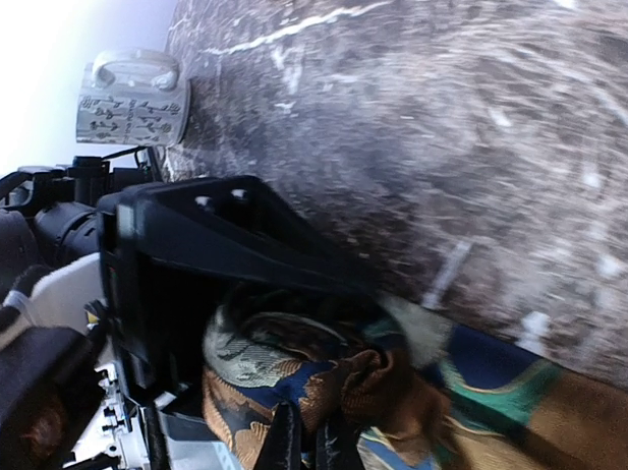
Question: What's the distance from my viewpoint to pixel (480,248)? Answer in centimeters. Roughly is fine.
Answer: 9 cm

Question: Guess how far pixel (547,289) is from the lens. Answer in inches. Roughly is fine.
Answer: 3 in

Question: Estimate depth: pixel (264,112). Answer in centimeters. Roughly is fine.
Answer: 20 cm

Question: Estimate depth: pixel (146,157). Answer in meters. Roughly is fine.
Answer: 0.51 m

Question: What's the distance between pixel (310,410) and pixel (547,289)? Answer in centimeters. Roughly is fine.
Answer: 7 cm

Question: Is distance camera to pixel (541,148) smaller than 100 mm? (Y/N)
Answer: Y

